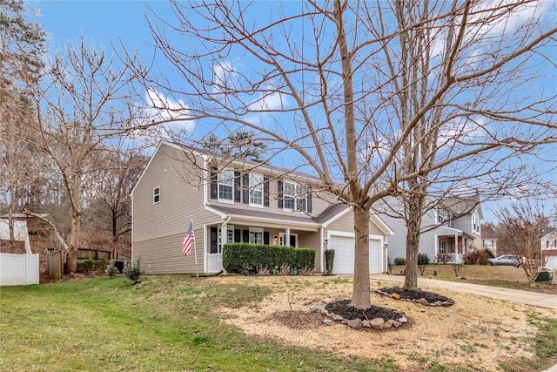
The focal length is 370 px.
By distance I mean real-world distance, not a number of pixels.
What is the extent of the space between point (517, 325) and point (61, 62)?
1557 centimetres

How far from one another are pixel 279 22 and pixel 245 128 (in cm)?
213

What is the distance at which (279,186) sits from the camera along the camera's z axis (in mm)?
17812

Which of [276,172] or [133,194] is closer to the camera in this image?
[276,172]

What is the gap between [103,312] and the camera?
29.6ft

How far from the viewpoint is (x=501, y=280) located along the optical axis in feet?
52.1

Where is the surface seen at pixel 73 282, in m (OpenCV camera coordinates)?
(-8.43, 3.97, 15.27)

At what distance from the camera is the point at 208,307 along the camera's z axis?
28.5 feet

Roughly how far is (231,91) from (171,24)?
1.12 metres

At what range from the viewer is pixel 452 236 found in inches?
1256

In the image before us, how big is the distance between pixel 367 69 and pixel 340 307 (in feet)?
15.8

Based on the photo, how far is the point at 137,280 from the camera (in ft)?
42.3

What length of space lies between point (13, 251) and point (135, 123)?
574 inches

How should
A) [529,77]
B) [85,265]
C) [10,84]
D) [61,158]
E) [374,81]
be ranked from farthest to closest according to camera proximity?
[85,265] > [61,158] > [10,84] > [374,81] > [529,77]

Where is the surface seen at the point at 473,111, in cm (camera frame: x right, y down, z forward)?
(264, -101, 505)

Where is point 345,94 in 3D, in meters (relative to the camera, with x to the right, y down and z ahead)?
(1.22, -1.66, 6.74)

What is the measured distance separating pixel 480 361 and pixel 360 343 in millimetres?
1803

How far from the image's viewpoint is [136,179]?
96.5 feet

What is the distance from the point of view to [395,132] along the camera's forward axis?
7.50m

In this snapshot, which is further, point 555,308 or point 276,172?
point 276,172

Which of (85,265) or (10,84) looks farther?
(85,265)

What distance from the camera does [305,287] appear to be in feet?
35.4

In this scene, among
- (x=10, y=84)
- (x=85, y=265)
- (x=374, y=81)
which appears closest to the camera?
(x=374, y=81)
